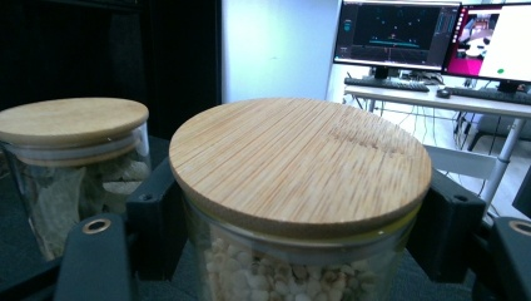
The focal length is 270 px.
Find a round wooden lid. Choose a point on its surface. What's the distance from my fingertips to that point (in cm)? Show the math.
Where the fingertips would meet: pixel (286, 165), depth ≈ 11.2 cm
Round wooden lid: pixel (297, 167), depth ≈ 6.7 cm
Forward = object depth - fingertip depth = 6.7 - 11.2 = -4.5 cm
Right of the fingertips ≈ -0.1 cm
Down from the fingertips ≈ -0.2 cm
Distance = √(forward² + right² + down²) = √((-4.5)² + (-0.1)² + (-0.2)²) = 4.5 cm
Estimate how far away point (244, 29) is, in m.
1.71
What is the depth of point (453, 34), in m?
1.47
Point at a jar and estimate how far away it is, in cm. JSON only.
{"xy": [74, 139], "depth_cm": 11.8}
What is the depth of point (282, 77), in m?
1.75
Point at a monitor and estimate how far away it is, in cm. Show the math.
Location: (393, 35)
Edges: (335, 37), (450, 41)
Size in pixels = √((450 - 335)² + (41 - 37)²) = 115 px
Actual size ≈ 61.8 cm
Distance from the camera = focal length · actual size / size in pixels = 270 · 61.8 / 115 = 145.1 cm
